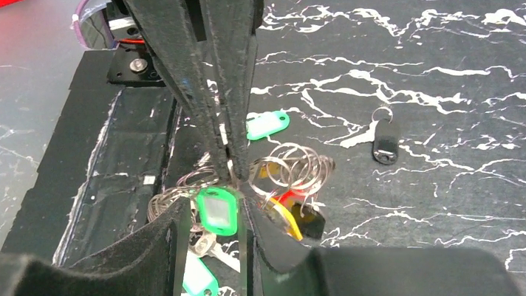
[request] A caption banner slides in from one edge of the photo. From which edge, bottom or top, must it come to cover the small green tag at pixel column 270, row 122 before the small silver key at pixel column 205, row 247?
[reply] Top
[request] If the items were numbered upward starting from the bottom of the picture, which of the small green tag at pixel column 270, row 122 or the green key at pixel column 216, row 199 gets the larger number?
[reply] The small green tag
[request] Reading the picture as a north-up map, is the green key at pixel column 216, row 199 further south than the small silver key at pixel column 205, row 247?
[reply] No
